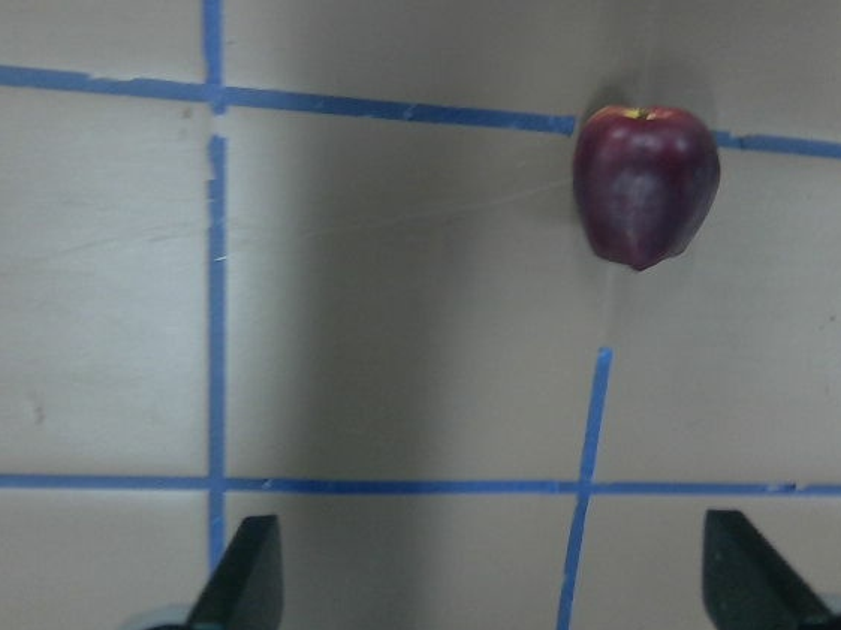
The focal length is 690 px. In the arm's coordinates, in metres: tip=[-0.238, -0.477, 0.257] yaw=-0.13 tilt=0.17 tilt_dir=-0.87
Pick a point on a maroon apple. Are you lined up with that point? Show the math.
Maroon apple: pixel (647, 162)
Where the gripper would land: (400, 277)
Gap right in the picture ≈ 0.120 m
Gap up in the picture ≈ 0.067 m
Picture right, in the arm's axes = (cos(yaw), sin(yaw)) = (cos(-0.13), sin(-0.13)) = (0.992, -0.130)
Picture up, in the arm's axes = (-sin(yaw), cos(yaw)) = (0.130, 0.992)
Move = gap right × picture right + gap up × picture up = 0.120 × (0.992, -0.130) + 0.067 × (0.130, 0.992) = (0.128, 0.051) m
Target = tip + move = (-0.238, -0.477) + (0.128, 0.051) = (-0.110, -0.426) m
Length of the move = √(0.128² + 0.051²) = 0.138 m
Lined up (within 0.02 m)? 0.138 ≥ 0.02, so no
